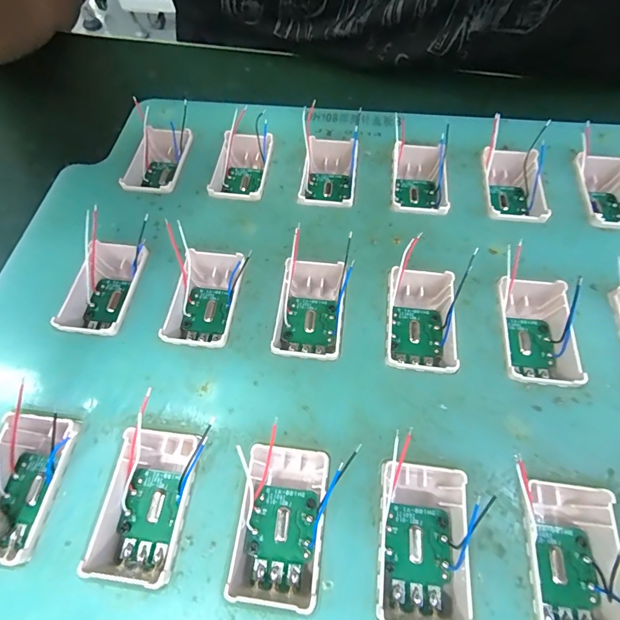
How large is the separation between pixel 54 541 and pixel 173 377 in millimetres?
43

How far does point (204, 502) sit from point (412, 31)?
8.67 inches

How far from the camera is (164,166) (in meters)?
0.147

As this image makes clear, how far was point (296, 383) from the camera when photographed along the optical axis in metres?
0.098

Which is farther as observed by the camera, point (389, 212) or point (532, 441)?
point (389, 212)

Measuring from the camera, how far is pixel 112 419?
0.311 ft

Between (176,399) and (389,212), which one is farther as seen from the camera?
(389,212)

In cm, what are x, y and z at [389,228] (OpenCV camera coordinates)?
(2.6, -2.7, 12.1)

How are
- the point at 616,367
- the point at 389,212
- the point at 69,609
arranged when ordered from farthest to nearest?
the point at 389,212, the point at 616,367, the point at 69,609

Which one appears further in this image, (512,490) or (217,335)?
(217,335)

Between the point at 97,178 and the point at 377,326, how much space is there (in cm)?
11.5

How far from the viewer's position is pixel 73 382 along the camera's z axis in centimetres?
10.1

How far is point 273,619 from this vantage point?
2.98 inches

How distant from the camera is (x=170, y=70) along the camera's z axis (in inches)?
8.53

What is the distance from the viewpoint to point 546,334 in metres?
0.110

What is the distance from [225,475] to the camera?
0.088m

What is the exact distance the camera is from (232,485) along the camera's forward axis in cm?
8.7

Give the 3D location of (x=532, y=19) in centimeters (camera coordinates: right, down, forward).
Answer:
(10.0, -13.1, 16.5)

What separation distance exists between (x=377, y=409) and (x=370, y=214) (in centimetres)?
6.5

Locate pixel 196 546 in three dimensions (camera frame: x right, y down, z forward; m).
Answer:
(-0.025, 0.053, 0.081)

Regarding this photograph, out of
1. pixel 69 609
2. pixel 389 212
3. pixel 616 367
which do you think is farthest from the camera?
pixel 389 212

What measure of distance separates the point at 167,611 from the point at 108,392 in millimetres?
52

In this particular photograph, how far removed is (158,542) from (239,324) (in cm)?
5.7
